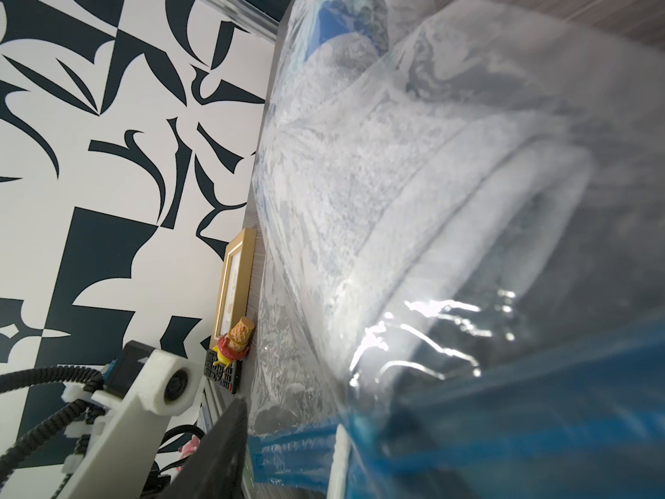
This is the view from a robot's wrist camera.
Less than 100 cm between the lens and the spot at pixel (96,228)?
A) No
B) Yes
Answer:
B
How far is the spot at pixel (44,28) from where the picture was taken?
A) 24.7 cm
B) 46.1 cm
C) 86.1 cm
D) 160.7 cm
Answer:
B
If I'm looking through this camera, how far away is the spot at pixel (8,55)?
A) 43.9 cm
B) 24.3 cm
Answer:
A
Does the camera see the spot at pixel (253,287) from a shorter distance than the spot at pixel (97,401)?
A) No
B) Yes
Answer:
A
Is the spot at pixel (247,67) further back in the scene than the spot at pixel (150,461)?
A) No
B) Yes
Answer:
B
